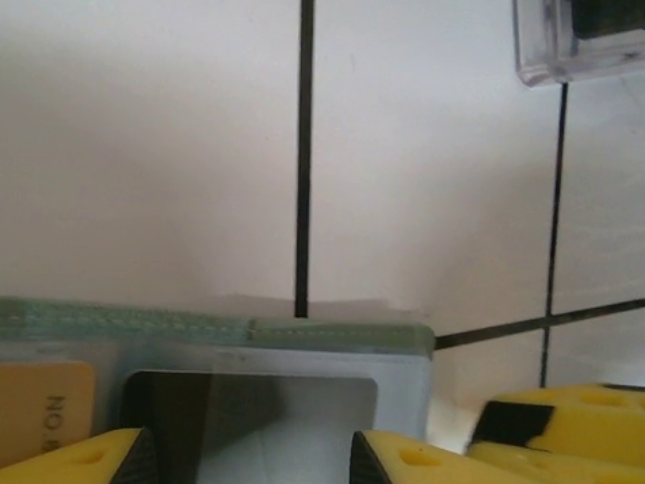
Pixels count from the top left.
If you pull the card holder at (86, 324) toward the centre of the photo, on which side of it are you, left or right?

right

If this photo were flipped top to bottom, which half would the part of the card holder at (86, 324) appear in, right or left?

left

